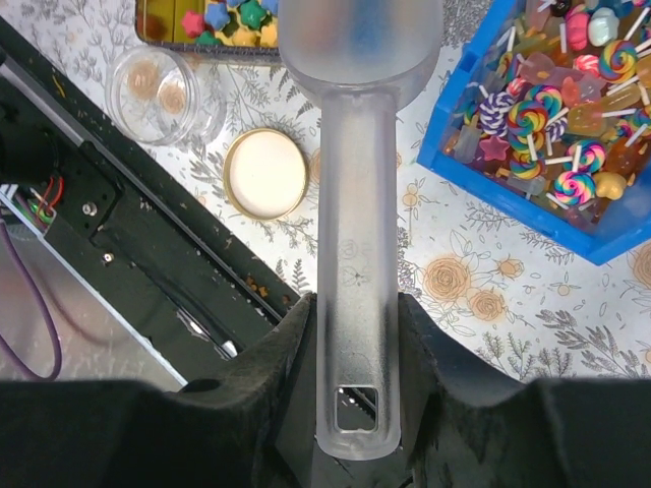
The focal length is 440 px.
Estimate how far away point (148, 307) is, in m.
0.47
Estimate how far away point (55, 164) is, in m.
0.46
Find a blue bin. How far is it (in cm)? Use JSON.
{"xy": [637, 218], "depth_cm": 26.5}
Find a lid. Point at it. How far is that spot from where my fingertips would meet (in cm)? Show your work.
Where the fingertips would meet: at (358, 303), depth ≈ 14.9 cm
Lid: at (265, 175), depth ≈ 41.8 cm
Forward = object depth - fingertip depth = 41.8 - 14.9 = 26.9 cm
Right of the fingertips ≈ -9.0 cm
Down from the fingertips ≈ -8.8 cm
Distance = √(forward² + right² + down²) = √(26.9² + (-9.0)² + (-8.8)²) = 29.7 cm
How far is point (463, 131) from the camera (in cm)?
32.8
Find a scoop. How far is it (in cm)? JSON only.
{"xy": [358, 46], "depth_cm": 14.1}
